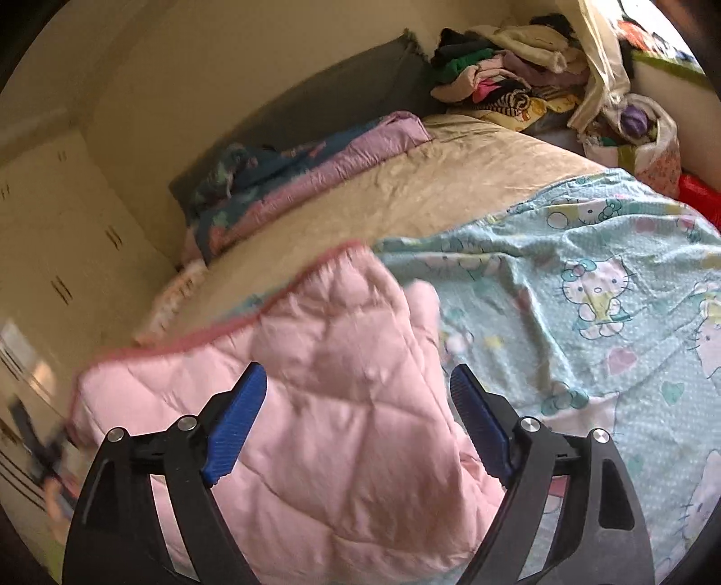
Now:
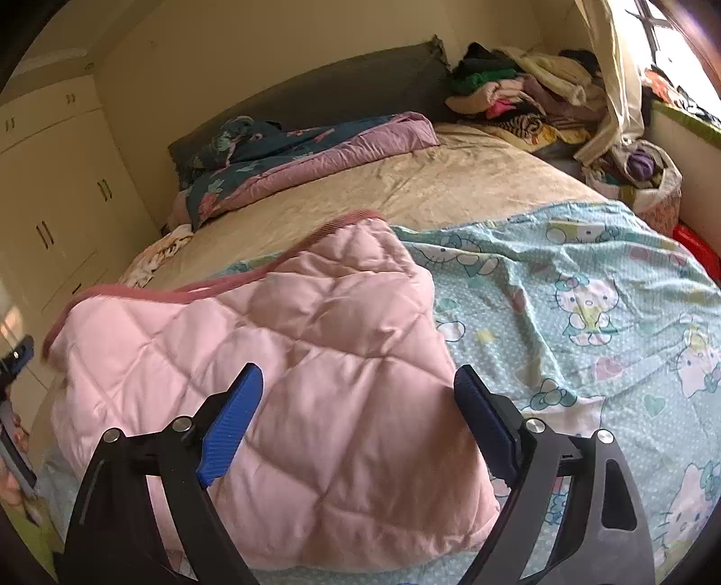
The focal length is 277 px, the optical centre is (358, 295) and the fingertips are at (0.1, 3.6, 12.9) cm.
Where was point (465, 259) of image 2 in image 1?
[467, 264]
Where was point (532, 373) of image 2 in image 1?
[543, 376]
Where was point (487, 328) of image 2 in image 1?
[496, 334]
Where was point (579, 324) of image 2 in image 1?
[589, 316]
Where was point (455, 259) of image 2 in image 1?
[458, 265]
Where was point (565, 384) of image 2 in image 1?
[577, 384]
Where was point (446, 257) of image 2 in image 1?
[449, 264]
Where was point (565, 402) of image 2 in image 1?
[576, 403]
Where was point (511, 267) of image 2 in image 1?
[514, 265]
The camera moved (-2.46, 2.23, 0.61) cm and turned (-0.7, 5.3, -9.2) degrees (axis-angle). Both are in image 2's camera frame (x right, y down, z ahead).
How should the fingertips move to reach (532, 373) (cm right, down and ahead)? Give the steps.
Same point in image 1: (543, 376)
Lens distortion: large, but it has little effect on this depth
Without the rotation = (543, 376) rotated by (0.7, -5.3, 9.2) degrees = (494, 393)
Parallax in x = 494 − 532 = -38 px
Pixels from centre = 494 − 358 = 136 px
Depth = (focal length × move right − pixels from centre × move ahead) ÷ parallax = (277 × (-2.46) − 136 × 0.61) ÷ (-38) = (-681.42 − 82.96) ÷ (-38) = -764.38 ÷ (-38) = 20.1 cm
Right of the camera ≈ 15.3 cm
Down from the camera ≈ 6.9 cm
Offset = (right, down, depth) − fingertips = (15.3, 6.9, 20.1) − (0.1, 3.6, 12.9) = (15.2, 3.3, 7.2) cm
Is that point where the fingertips would close? no
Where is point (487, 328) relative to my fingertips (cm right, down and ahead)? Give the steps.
Same point in image 1: (496, 334)
Lens distortion: small
Without the rotation = (496, 334) rotated by (0.7, -5.3, 9.2) degrees = (458, 348)
Parallax in x = 458 − 487 = -29 px
Pixels from centre = 458 − 358 = 100 px
Depth = (focal length × move right − pixels from centre × move ahead) ÷ parallax = (277 × (-2.46) − 100 × 0.61) ÷ (-29) = (-681.42 − 61) ÷ (-29) = -742.42 ÷ (-29) = 25.6 cm
Right of the camera ≈ 13.0 cm
Down from the camera ≈ 3.3 cm
Offset = (right, down, depth) − fingertips = (13.0, 3.3, 25.6) − (0.1, 3.6, 12.9) = (12.9, -0.3, 12.7) cm
Is that point where the fingertips would close? no
